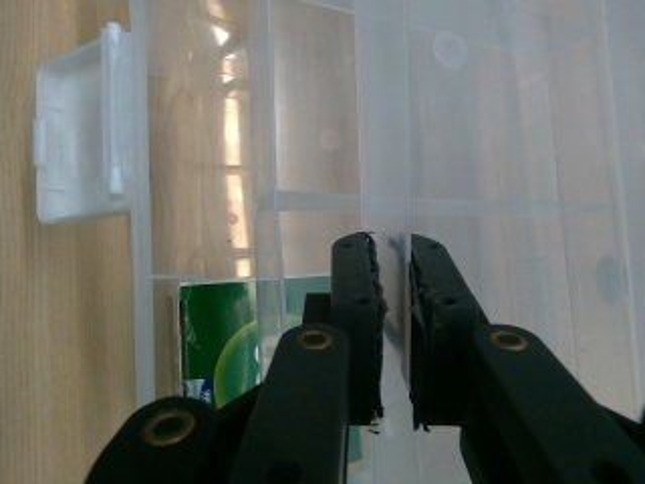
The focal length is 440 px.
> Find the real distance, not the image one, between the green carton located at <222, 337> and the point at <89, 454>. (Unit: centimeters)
11.2cm
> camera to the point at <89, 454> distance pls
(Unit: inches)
8.9in
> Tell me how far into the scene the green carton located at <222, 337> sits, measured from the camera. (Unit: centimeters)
18.0cm
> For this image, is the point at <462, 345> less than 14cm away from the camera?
yep
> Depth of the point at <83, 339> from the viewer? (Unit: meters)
0.230m
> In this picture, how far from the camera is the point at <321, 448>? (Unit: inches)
2.0in
